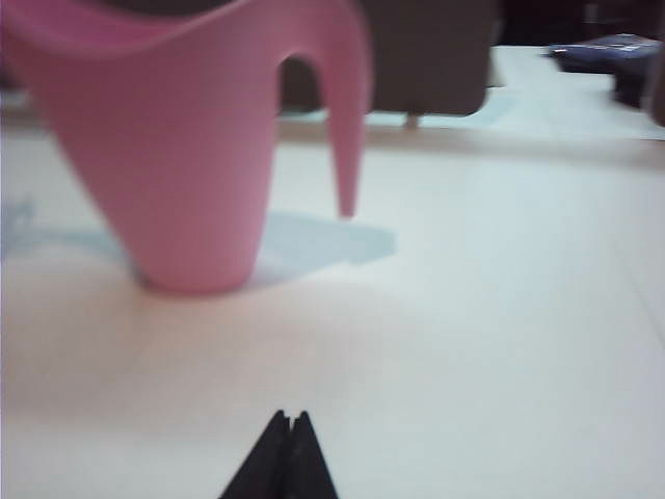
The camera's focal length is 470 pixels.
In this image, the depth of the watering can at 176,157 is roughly twenty-eight centimetres.
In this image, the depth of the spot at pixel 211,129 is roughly twenty-eight centimetres.
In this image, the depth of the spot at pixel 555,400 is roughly twenty-seven centimetres.
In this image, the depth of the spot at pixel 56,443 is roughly twenty-five centimetres.
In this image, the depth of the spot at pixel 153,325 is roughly thirty-three centimetres.
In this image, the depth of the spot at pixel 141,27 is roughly thirty-two centimetres.
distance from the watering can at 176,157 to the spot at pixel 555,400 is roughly twenty-six centimetres
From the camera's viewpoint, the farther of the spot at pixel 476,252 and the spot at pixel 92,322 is the spot at pixel 476,252.
